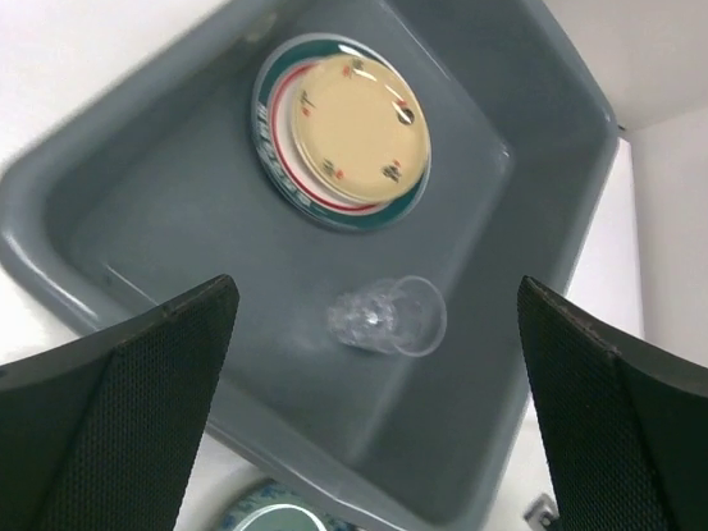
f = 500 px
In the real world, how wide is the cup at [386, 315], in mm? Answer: Approximately 65 mm.
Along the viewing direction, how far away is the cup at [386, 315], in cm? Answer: Its depth is about 42.8 cm.
